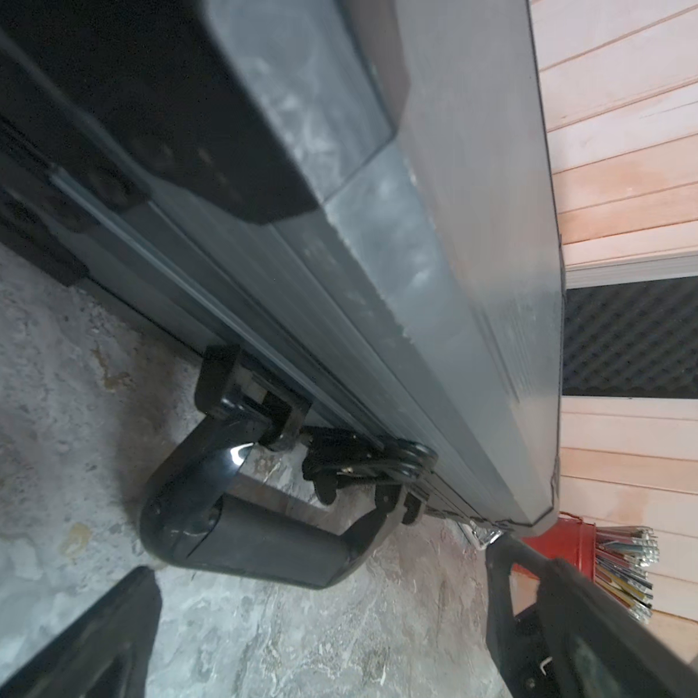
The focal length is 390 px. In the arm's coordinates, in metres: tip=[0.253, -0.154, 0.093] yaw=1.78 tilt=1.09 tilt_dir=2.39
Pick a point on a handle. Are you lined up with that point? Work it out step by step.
Handle: pixel (248, 544)
Where the gripper would land if lowered straight down: (205, 533)
Gap right in the image ≈ 0.020 m
Gap up in the image ≈ -0.009 m
Image right, in the arm's axes = (cos(yaw), sin(yaw)) = (cos(1.78), sin(1.78)) = (-0.208, 0.978)
Image up, in the arm's axes = (-sin(yaw), cos(yaw)) = (-0.978, -0.208)
Move = gap right × image right + gap up × image up = 0.020 × (-0.208, 0.978) + (-0.009) × (-0.978, -0.208) = (0.005, 0.021) m
Target = tip + move = (0.253, -0.154) + (0.005, 0.021) = (0.258, -0.133) m
Length of the move = √(0.005² + 0.021²) = 0.022 m
Lined up (within 0.02 m)? 0.022 ≥ 0.02, so no
